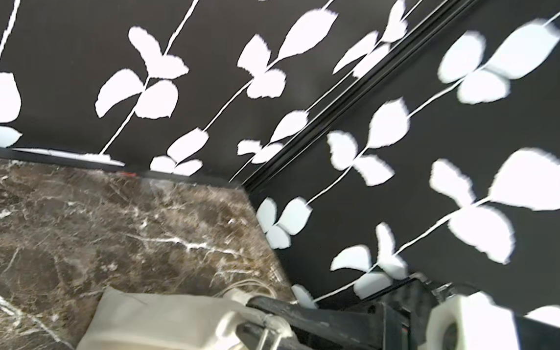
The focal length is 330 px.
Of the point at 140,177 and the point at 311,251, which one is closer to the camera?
the point at 140,177

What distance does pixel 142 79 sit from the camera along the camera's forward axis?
0.485 meters

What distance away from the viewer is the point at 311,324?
0.204 meters

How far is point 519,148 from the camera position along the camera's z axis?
0.701m

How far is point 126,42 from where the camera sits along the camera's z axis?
422mm

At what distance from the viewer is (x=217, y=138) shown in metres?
0.713

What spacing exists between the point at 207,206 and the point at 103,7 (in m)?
0.433

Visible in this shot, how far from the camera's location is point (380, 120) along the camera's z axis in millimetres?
824

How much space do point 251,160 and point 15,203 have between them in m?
0.573

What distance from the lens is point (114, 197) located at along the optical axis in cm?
51.7

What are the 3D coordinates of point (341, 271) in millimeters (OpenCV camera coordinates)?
(136, 219, 828)

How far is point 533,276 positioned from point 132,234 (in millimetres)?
688

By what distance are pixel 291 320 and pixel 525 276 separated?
2.063 ft

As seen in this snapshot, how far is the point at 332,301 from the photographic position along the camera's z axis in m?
0.832

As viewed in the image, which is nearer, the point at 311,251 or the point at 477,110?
the point at 477,110

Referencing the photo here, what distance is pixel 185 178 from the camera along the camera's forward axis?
2.388 ft

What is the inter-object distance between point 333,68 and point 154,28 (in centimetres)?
41.0

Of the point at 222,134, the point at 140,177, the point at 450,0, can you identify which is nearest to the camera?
the point at 140,177

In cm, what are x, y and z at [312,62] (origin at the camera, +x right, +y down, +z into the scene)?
(5.2, -20.1, 68.4)

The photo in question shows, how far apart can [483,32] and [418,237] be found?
38.6 centimetres

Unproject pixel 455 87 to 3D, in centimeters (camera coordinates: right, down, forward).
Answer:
(33.1, -15.8, 76.1)

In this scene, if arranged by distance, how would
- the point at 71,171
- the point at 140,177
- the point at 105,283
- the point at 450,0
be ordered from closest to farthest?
the point at 105,283 < the point at 71,171 < the point at 140,177 < the point at 450,0
